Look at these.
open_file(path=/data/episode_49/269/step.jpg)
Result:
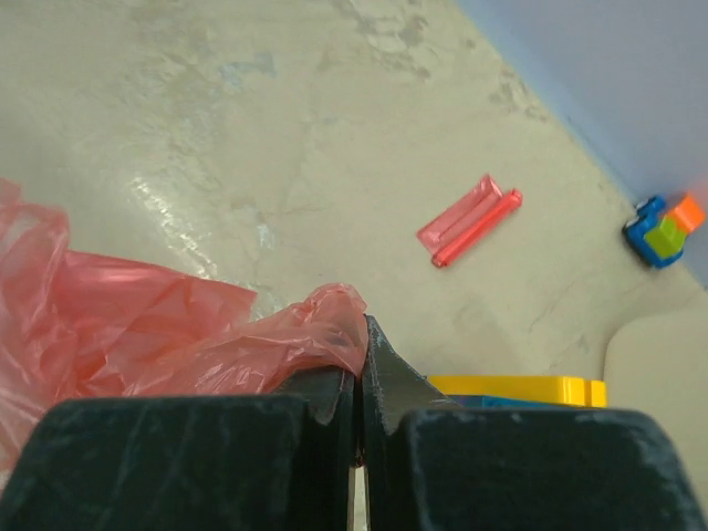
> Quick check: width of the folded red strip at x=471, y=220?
Best guess: 4.2 cm.
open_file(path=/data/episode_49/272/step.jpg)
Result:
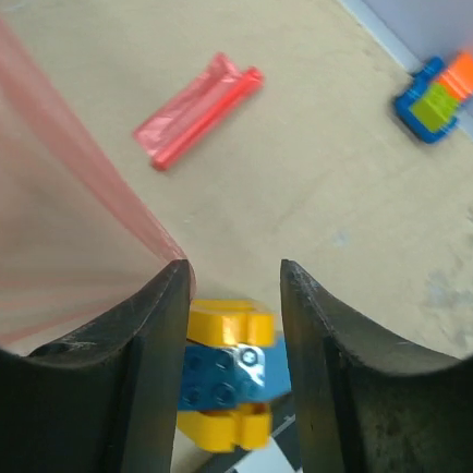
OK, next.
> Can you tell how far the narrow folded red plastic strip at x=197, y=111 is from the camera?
I'd say 36.7 cm.
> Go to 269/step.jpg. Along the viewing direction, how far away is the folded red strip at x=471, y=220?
It's roughly 43.4 cm from the lens.
